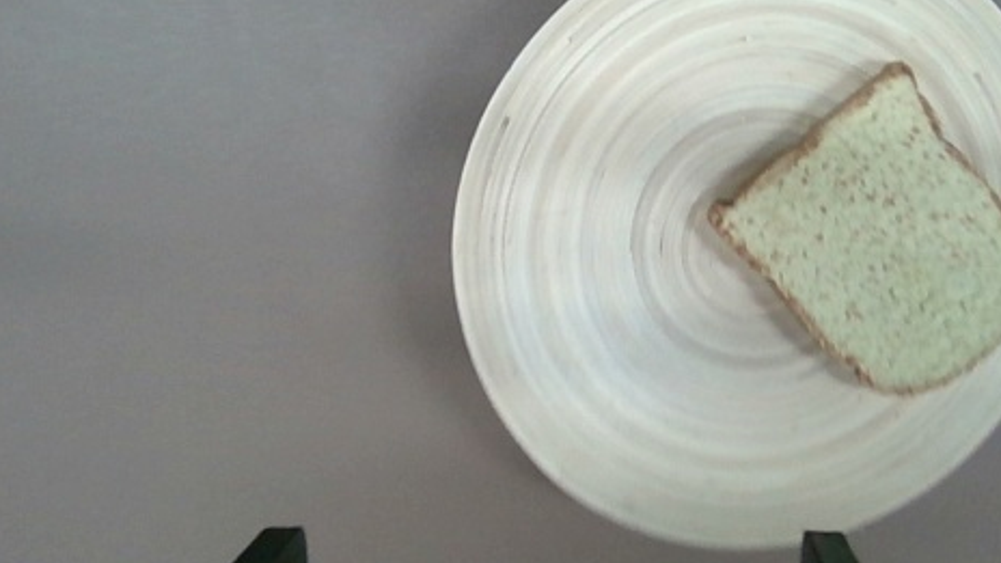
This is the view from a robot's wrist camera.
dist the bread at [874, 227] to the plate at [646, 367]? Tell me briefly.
About 5.2 inches, straight-line.
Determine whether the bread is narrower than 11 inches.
yes
